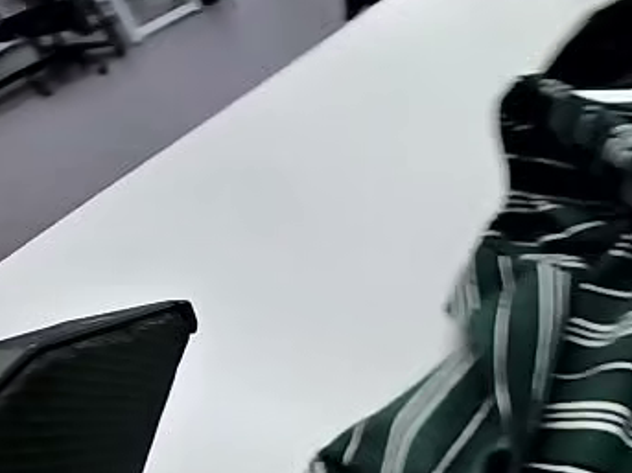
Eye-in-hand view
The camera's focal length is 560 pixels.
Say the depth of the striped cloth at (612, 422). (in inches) ~6.9 inches.
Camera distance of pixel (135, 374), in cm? ~8.4 centimeters.
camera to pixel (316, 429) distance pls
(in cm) ~23.8 centimeters.
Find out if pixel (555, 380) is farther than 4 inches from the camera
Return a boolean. True
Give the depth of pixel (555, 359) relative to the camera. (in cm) ~20.2 centimeters.
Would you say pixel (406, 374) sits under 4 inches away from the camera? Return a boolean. False
